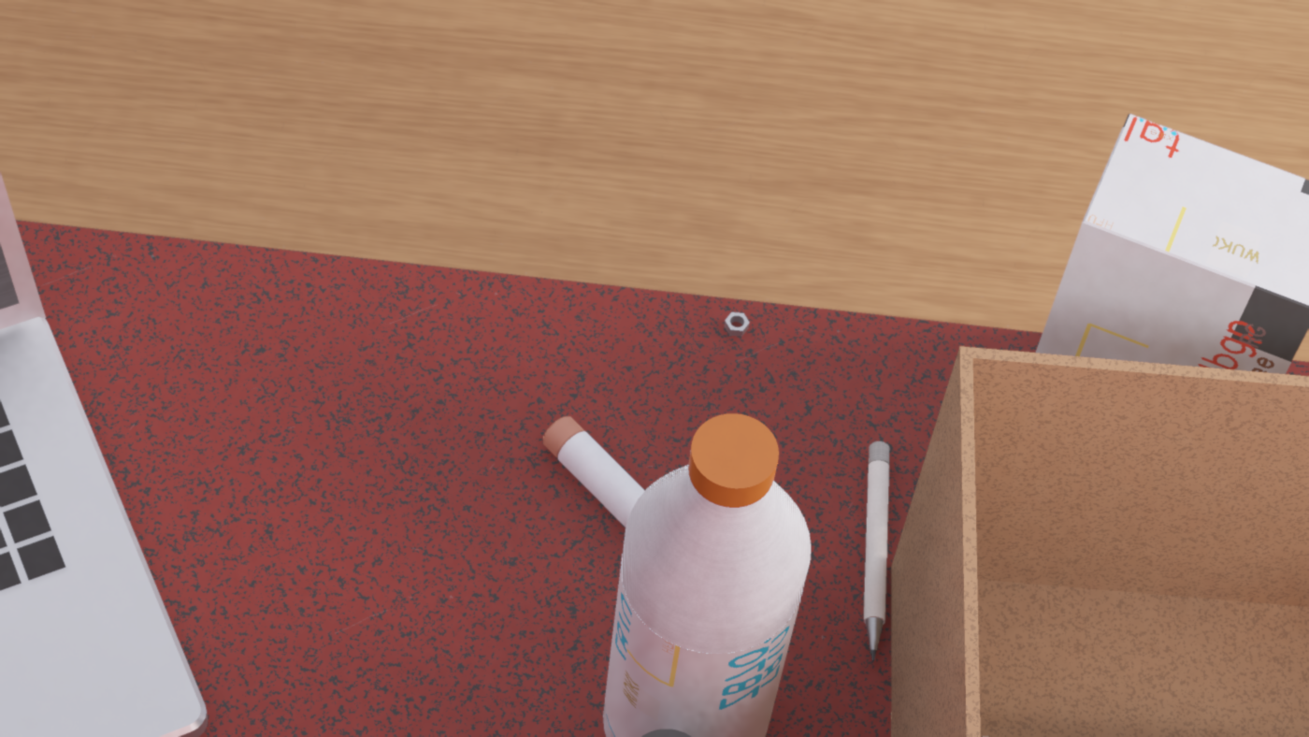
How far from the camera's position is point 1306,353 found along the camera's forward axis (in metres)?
2.215

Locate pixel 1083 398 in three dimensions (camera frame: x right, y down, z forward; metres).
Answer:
(0.164, 0.012, 0.930)

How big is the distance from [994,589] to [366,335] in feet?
0.992

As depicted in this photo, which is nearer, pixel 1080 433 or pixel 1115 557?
pixel 1080 433

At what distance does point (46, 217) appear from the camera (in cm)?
220.0

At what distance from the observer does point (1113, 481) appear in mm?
978

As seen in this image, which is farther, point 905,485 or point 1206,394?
point 905,485

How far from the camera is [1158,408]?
93.3 centimetres

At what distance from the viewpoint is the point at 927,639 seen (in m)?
0.931

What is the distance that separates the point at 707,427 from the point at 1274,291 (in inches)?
10.14

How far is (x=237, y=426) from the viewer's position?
1071mm

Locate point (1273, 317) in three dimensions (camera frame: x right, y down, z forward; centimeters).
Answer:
(24.5, -2.0, 96.3)

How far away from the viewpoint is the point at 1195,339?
993 mm

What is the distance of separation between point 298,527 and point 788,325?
24.4 cm

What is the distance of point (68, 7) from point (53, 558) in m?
1.425

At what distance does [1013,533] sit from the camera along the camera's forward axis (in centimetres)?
101.7
